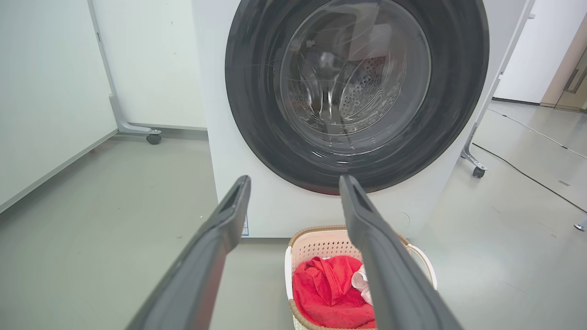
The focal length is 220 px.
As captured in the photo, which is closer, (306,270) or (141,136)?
(306,270)

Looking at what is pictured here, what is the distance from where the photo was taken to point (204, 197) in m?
0.846

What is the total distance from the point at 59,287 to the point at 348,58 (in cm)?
85.5

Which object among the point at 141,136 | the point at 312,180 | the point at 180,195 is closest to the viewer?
the point at 312,180

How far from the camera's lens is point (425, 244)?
29.92 inches

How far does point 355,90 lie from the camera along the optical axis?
0.487m

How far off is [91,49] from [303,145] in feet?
3.598

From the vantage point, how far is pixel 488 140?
5.910ft

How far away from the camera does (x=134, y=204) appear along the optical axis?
78.0cm

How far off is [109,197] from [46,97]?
39.6cm

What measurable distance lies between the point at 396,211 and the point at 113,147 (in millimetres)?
1319

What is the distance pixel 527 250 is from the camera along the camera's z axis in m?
0.791

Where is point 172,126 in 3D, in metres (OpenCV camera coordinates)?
(-0.673, -0.268, 1.228)

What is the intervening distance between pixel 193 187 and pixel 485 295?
1.039m

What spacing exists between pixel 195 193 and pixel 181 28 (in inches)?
28.99

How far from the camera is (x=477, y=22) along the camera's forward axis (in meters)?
0.356

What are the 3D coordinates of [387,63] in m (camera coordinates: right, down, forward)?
(0.192, -0.229, 0.451)

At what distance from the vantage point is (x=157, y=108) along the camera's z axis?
1.188 meters

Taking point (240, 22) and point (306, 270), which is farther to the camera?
point (306, 270)

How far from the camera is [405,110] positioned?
0.489m

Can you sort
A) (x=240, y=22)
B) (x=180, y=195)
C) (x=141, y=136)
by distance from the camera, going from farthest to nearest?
(x=141, y=136), (x=180, y=195), (x=240, y=22)

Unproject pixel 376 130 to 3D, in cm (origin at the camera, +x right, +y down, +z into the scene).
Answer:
(19.2, -10.4, 52.0)
